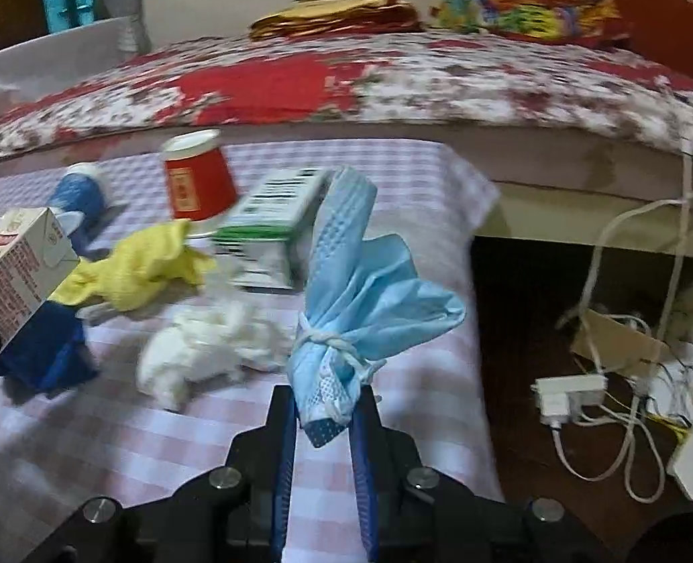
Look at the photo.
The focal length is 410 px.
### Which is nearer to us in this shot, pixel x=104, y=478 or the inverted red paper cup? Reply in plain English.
In the depth comparison of pixel x=104, y=478 and the inverted red paper cup, the closer one is pixel x=104, y=478.

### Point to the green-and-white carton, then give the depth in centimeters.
x=274, y=226, 26.0 cm

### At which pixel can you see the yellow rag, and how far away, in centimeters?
x=139, y=266, 25.2 cm

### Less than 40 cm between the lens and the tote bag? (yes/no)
I don't see a tote bag.

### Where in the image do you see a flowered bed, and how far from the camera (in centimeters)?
x=381, y=92, 51.0 cm

